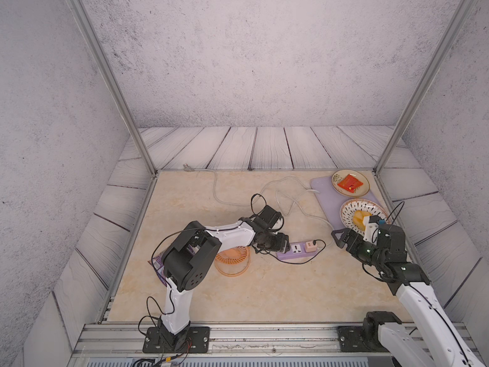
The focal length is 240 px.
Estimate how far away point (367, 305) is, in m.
0.814
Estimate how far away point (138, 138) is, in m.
1.090
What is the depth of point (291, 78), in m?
0.919
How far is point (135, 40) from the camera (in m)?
0.816
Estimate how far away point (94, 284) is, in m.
0.819
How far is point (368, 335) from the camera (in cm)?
67.9
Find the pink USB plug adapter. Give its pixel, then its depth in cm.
(309, 245), 87.9 cm
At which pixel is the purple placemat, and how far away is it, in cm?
(331, 201), 109.3 cm
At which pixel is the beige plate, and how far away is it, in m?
(360, 190), 1.134 m
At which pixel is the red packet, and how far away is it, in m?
(350, 182), 1.143 m
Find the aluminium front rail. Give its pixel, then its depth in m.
(228, 340), 0.758 m
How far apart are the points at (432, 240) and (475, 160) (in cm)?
33.8
